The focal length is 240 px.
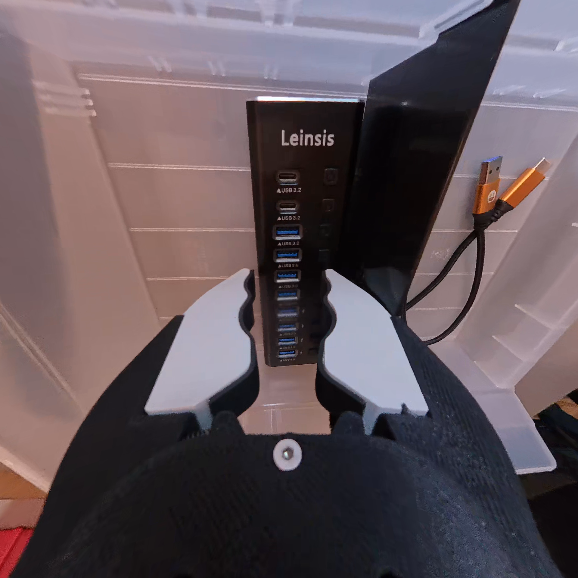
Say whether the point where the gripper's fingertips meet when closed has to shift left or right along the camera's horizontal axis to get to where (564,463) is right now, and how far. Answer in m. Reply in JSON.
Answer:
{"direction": "right", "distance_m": 1.180}

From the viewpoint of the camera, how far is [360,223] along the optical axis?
119 millimetres

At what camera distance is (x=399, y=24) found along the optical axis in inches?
4.26

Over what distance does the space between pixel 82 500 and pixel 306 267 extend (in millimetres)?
119

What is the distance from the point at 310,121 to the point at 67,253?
0.160 metres

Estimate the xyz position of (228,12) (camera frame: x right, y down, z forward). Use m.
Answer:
(-0.025, -0.115, 0.101)

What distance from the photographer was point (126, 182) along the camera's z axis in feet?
0.431

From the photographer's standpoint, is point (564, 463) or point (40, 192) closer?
point (40, 192)

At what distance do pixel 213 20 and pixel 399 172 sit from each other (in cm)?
10.1

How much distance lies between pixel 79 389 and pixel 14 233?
0.146m

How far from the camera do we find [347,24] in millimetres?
106

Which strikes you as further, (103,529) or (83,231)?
(83,231)

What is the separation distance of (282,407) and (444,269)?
6.17 inches

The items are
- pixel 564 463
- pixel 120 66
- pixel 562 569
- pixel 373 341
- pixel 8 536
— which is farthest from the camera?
pixel 564 463

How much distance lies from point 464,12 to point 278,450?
0.619 ft

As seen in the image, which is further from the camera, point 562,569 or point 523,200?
point 562,569

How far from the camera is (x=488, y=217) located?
15.3 centimetres

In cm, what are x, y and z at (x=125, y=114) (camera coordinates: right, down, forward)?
(-7.8, -8.3, 11.6)

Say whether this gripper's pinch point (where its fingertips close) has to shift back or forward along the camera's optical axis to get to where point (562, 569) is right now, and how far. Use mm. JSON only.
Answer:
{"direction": "forward", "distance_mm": 608}

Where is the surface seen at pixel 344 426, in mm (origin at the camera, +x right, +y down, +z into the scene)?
(13, 33, 58)

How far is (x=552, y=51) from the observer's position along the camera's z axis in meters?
0.119

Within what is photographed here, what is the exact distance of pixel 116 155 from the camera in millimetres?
124

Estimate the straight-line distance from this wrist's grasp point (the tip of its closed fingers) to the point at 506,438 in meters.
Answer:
0.190

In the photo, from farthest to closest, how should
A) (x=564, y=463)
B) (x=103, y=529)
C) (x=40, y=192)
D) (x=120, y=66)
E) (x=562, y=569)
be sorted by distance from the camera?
(x=564, y=463)
(x=562, y=569)
(x=40, y=192)
(x=120, y=66)
(x=103, y=529)

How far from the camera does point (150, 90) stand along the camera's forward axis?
0.366 ft

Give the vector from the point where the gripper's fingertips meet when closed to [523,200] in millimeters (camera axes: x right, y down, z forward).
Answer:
(145, -46, 6)

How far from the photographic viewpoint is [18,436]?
88 mm
